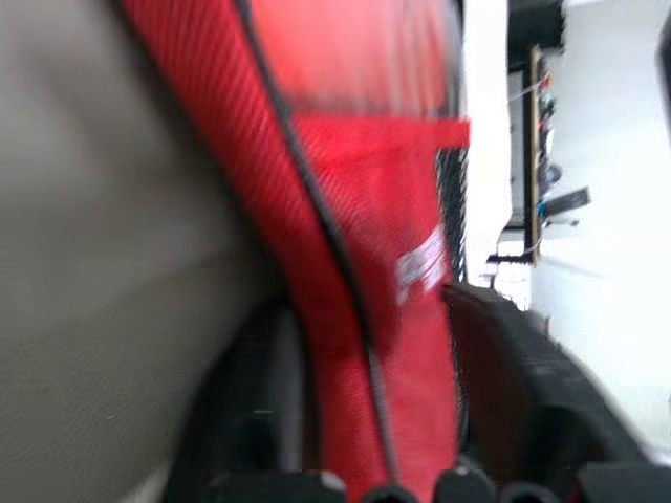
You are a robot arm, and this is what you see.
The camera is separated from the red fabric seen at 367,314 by 3.7 inches.
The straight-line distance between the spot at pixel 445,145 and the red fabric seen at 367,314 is 4.0 inches.
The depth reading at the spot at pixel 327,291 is 3.5 inches.
